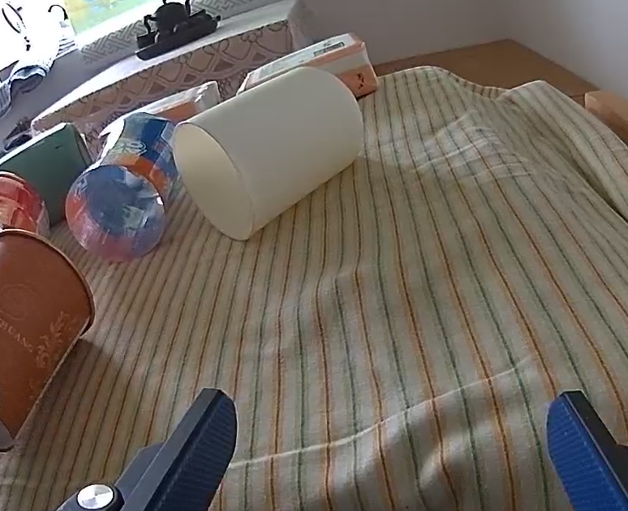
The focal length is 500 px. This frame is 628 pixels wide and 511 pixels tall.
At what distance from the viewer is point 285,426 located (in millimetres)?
168

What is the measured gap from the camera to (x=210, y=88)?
1.573 ft

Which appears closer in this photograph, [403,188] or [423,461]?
[423,461]

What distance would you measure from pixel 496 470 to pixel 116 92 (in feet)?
3.84

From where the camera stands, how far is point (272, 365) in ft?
0.64

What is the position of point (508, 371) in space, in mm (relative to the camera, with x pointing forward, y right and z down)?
(150, 62, 38)

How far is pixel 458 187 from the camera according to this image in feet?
0.83

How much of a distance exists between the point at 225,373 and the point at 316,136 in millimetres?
138

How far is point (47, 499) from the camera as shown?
0.547ft

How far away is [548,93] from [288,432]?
0.33 metres

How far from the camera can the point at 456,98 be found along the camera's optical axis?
0.36 metres

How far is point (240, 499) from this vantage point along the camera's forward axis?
14.7 centimetres

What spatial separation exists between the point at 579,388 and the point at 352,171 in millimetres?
207

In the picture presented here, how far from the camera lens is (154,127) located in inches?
13.63

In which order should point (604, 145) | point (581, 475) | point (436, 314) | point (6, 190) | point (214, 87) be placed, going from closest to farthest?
1. point (581, 475)
2. point (436, 314)
3. point (604, 145)
4. point (6, 190)
5. point (214, 87)

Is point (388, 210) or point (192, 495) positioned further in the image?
point (388, 210)

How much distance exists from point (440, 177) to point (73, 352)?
0.22m

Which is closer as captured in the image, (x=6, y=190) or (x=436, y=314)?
(x=436, y=314)

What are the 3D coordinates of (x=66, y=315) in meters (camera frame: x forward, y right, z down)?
(0.212, -0.116, 0.027)

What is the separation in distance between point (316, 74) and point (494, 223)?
0.14 meters

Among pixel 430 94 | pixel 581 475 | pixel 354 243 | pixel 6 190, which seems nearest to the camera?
pixel 581 475

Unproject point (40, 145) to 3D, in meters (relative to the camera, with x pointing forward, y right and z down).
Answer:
(0.381, -0.241, -0.094)

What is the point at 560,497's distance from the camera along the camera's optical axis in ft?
0.38
